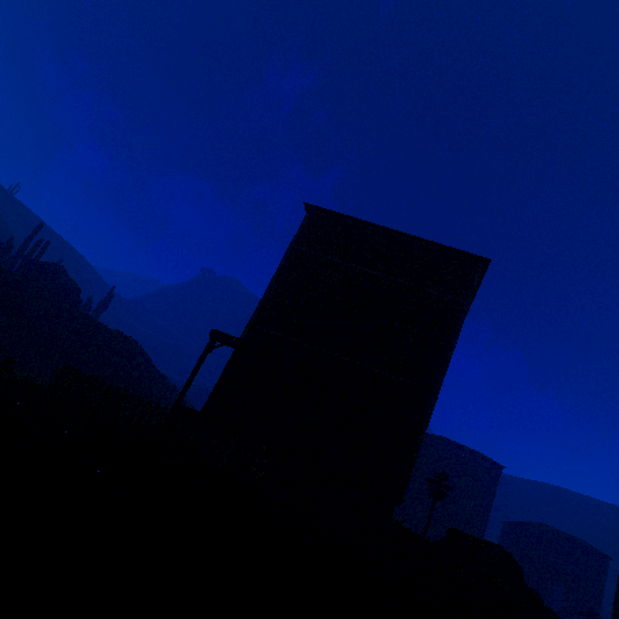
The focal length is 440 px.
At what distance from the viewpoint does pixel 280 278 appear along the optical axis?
18.8 meters

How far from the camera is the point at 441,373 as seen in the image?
1596 cm

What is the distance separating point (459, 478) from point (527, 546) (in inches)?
365

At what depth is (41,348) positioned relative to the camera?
27.6 metres

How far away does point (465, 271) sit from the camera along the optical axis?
17.7m

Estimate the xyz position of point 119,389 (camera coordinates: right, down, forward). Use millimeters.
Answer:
(-4823, 2087, 11620)

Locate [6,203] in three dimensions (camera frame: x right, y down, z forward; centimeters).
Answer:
(-5108, -1769, 8169)

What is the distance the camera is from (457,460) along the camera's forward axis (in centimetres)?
4000

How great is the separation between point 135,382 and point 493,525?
70.8 metres

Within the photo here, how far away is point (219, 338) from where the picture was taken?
51.5ft

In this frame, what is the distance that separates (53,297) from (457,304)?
29.2 m

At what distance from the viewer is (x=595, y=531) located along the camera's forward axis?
68509mm

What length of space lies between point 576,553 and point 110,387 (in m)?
44.9

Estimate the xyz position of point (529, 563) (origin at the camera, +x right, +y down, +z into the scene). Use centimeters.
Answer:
(2079, 2405, 3761)

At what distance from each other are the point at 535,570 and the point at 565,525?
150ft

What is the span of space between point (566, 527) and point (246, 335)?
81891 mm

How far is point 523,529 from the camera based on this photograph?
128 feet

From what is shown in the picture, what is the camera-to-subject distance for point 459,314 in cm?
1691
